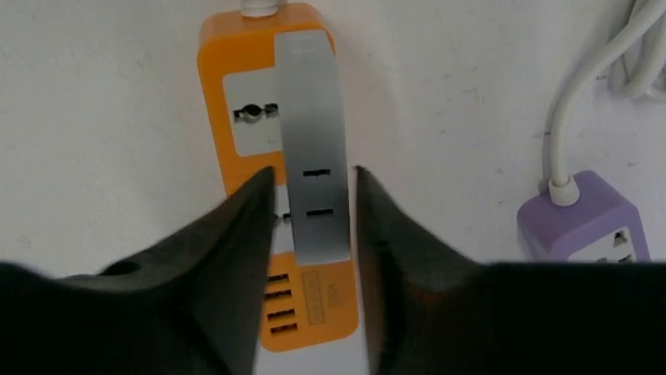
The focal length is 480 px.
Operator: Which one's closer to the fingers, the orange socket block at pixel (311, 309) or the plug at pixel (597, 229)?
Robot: The orange socket block
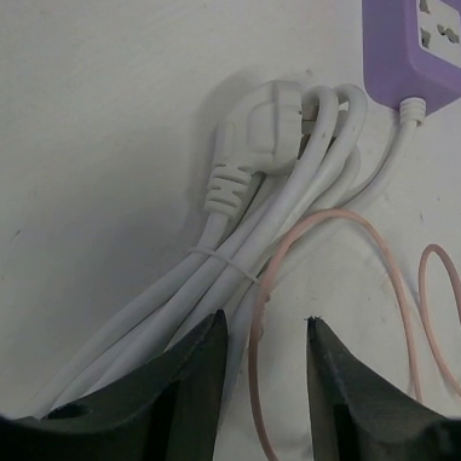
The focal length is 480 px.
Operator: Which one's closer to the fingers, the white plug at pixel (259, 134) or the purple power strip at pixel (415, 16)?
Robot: The white plug
